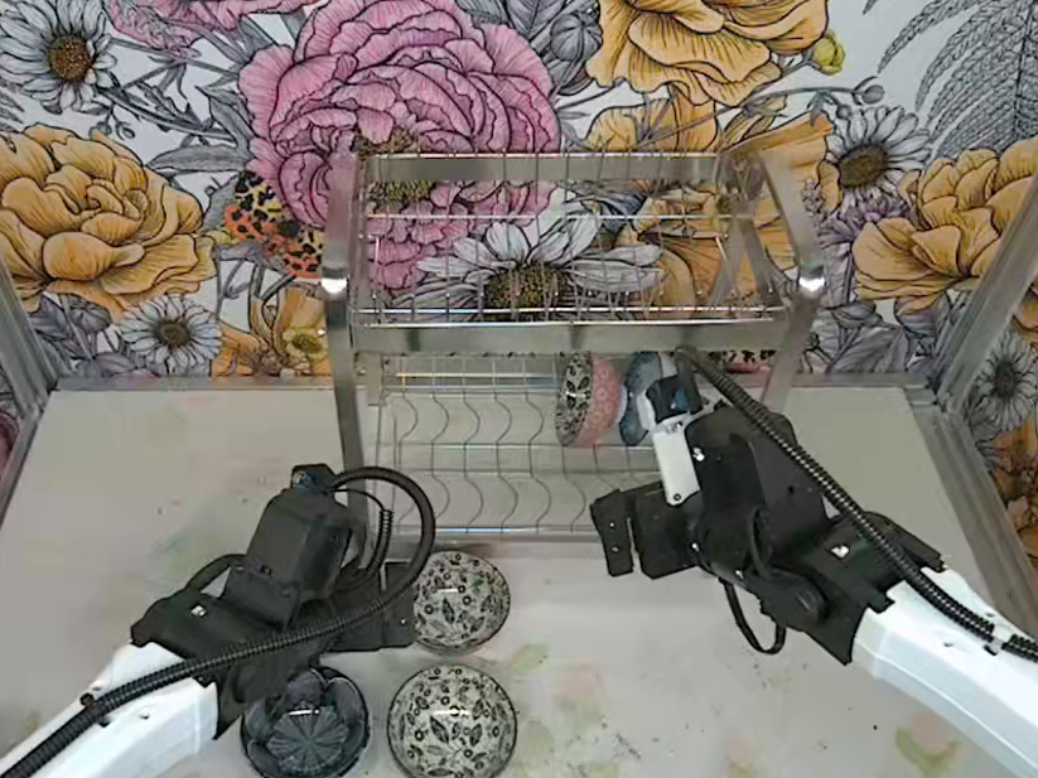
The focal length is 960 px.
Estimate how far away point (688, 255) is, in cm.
113.1
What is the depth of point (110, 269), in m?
1.130
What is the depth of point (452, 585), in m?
1.008
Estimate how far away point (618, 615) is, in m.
1.005
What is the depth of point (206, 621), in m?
0.587
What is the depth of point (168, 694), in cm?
52.7
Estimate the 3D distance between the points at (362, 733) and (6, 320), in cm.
67.9
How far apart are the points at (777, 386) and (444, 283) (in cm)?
45.7
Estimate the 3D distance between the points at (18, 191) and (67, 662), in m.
0.511
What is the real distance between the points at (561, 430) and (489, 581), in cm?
24.6
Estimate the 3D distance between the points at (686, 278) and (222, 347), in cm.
58.8
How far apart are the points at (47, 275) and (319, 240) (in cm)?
33.0
